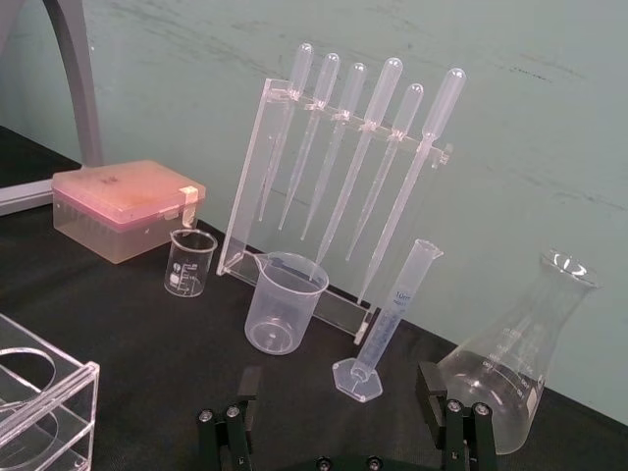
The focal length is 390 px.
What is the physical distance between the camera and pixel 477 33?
1.727 ft

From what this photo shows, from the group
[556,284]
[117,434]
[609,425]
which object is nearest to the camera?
[117,434]

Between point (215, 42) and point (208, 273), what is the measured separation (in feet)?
1.544

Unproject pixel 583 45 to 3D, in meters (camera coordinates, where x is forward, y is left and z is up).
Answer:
(0.491, -0.340, 0.251)

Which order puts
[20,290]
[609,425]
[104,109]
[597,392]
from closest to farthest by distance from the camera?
[20,290] < [609,425] < [597,392] < [104,109]

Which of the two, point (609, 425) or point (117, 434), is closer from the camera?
point (117, 434)

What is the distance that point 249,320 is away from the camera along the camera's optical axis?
0.313 metres

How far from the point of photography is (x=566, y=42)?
1.627ft

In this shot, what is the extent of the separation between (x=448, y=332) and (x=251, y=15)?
0.630m

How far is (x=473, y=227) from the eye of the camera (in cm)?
60.9

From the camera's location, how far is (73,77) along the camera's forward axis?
369 millimetres

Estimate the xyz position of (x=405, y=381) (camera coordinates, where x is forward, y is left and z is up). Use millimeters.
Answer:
(338, -77, -122)

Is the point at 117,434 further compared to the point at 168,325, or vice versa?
the point at 168,325

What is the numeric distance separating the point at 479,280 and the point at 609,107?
29.7 centimetres

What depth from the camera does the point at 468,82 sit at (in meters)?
0.549

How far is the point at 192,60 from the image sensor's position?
685 millimetres

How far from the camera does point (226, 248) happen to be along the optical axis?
1.232 ft

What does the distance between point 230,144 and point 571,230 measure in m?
0.579

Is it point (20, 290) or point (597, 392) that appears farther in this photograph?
point (597, 392)

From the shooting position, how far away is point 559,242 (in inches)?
22.50

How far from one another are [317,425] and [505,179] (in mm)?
466

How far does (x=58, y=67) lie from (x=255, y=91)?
464 millimetres

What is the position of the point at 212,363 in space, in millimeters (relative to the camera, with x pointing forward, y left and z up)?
(287, 79, -91)
